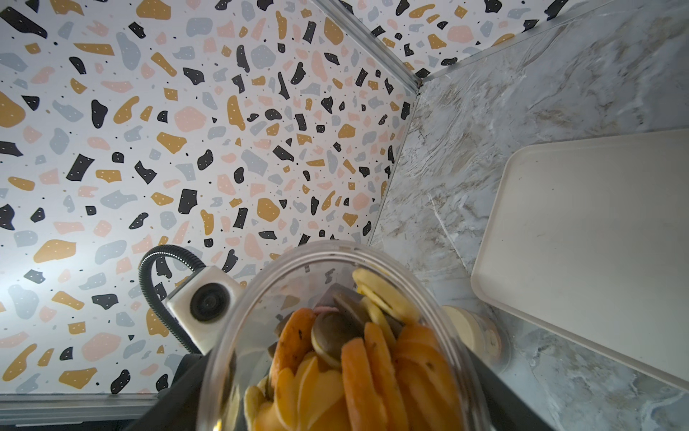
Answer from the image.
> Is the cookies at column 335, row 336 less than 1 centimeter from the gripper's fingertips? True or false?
False
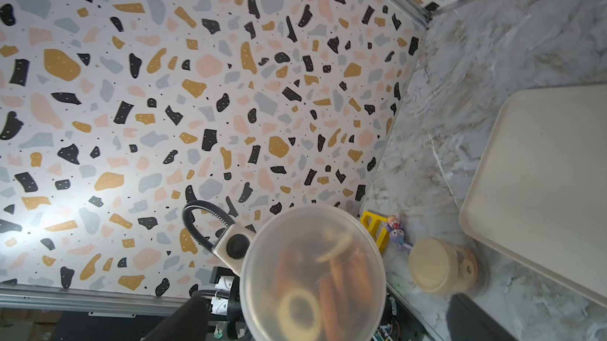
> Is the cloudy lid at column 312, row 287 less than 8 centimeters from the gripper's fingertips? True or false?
True
